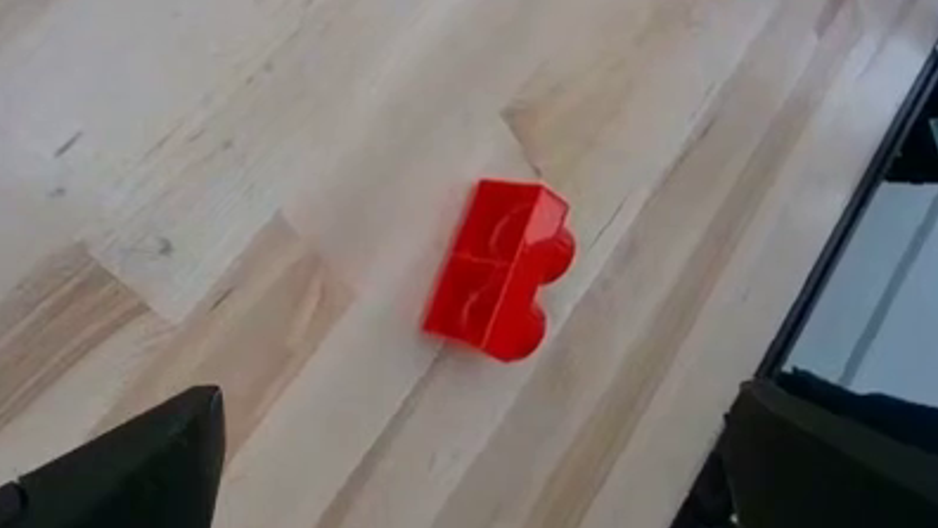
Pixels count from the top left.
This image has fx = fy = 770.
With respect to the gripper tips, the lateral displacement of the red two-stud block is 2.9 centimetres to the right.
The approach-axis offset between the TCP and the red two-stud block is 16.5 centimetres.
